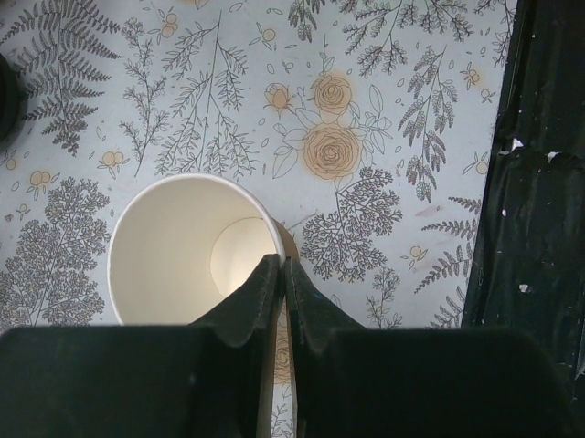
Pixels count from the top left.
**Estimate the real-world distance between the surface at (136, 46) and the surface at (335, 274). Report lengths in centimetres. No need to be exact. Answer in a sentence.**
My estimate is 23cm.

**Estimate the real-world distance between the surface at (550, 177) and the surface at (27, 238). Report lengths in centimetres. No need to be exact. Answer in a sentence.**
My estimate is 38cm.

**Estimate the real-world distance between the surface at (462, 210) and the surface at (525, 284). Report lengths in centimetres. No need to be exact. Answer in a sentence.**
My estimate is 7cm.

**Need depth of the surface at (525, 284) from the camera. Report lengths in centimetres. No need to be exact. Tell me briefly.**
Somewhere near 24cm.

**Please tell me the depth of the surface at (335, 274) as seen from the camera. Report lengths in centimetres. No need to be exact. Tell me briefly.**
About 25cm.

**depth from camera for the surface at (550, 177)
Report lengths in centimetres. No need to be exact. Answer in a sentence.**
The surface at (550, 177) sits about 24cm away.

